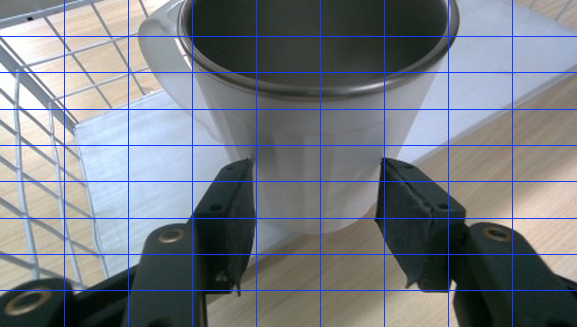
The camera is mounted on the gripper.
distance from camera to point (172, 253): 2.4 in
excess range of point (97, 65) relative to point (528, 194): 3.4 in
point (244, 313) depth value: 5.8 in
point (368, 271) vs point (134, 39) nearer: point (368, 271)
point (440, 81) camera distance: 8.7 in
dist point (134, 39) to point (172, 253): 11.6 in
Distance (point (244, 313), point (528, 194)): 7.2 in
